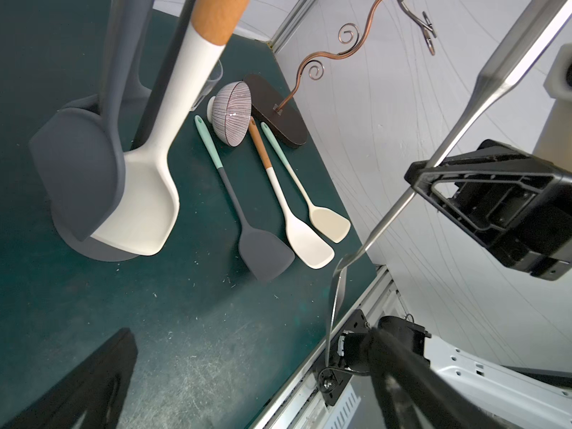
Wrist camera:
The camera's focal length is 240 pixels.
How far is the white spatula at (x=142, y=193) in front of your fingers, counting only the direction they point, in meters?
Around 0.129 meters forward.

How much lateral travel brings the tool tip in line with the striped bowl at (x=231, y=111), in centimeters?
3.6 centimeters left to line up with the striped bowl at (x=231, y=111).

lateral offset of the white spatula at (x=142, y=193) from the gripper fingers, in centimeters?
For the white spatula at (x=142, y=193): 9.5 centimeters left.

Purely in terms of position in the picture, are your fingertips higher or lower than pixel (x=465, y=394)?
In the picture, the fingertips appear higher than pixel (x=465, y=394).

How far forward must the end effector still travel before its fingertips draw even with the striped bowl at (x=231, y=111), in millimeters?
The striped bowl at (x=231, y=111): 396 millimeters.

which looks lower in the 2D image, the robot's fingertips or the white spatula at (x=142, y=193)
The robot's fingertips are lower in the 2D image.

